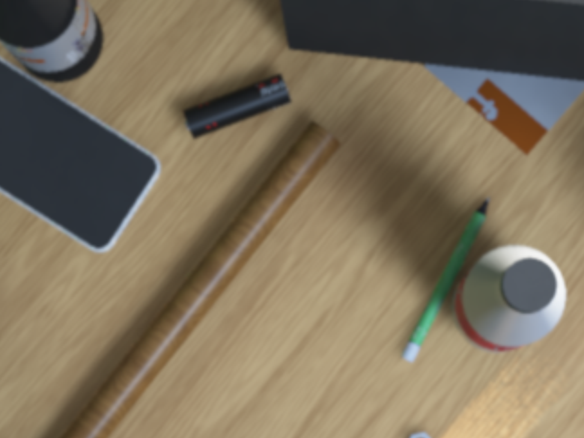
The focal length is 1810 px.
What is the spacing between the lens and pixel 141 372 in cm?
118.7

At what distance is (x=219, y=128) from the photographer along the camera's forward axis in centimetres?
121.4

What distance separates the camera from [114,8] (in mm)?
1238

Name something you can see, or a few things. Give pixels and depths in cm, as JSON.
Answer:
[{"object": "phone", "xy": [35, 146], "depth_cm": 122.1}, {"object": "hammer", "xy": [141, 365], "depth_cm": 118.6}, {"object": "bottle", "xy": [509, 300], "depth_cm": 97.8}]

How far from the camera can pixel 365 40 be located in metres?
1.172
